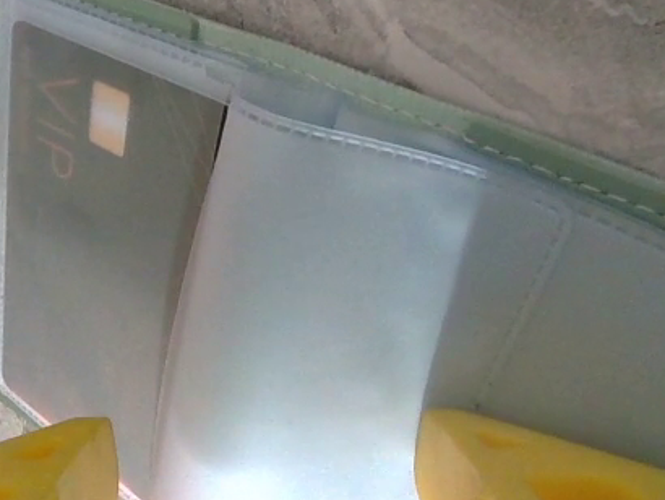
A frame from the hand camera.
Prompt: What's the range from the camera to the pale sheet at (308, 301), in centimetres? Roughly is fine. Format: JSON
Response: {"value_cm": 9}

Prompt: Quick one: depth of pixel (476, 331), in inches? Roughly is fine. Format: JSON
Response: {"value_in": 3}

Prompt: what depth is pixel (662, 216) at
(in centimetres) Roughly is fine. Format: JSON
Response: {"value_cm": 8}

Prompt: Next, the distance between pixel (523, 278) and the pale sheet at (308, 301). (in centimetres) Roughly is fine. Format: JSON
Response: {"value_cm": 3}

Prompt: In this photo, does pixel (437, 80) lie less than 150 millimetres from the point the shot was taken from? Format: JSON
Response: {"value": true}

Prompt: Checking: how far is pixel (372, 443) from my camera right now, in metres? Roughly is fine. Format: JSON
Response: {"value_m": 0.10}

